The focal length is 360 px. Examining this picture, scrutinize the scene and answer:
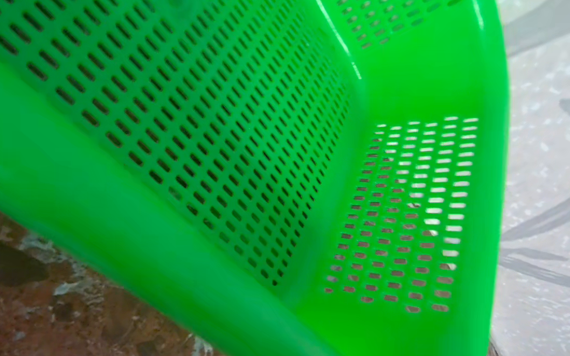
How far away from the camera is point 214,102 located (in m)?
0.188

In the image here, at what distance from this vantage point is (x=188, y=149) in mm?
173

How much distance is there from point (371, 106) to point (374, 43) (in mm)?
43

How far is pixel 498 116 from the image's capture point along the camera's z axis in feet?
0.793

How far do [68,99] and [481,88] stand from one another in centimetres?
24.5

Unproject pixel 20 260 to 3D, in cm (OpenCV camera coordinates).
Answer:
(-9.6, 2.8, 12.3)

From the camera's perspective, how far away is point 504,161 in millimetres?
226

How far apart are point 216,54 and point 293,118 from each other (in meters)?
0.062

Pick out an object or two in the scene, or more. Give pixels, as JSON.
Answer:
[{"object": "basket", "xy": [25, 125]}]

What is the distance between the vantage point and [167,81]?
0.172 metres

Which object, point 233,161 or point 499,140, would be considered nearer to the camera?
point 233,161

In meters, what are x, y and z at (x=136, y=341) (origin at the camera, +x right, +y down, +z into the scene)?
(-0.064, 0.066, 0.149)

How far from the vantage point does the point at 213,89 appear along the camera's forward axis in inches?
7.43

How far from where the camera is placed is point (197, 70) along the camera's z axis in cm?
18.3

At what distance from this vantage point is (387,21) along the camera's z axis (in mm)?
264

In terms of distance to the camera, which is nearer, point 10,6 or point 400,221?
point 10,6

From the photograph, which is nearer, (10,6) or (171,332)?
(10,6)

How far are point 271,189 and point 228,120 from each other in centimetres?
4.6
